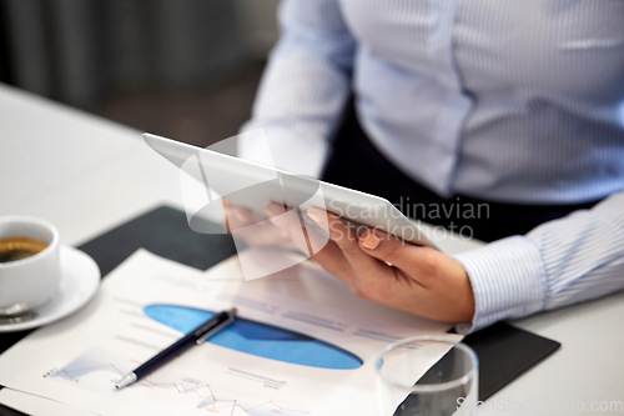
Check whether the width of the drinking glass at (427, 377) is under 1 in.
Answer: no
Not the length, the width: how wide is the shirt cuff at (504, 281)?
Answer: 4 in wide.
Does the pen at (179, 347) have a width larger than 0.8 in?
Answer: no
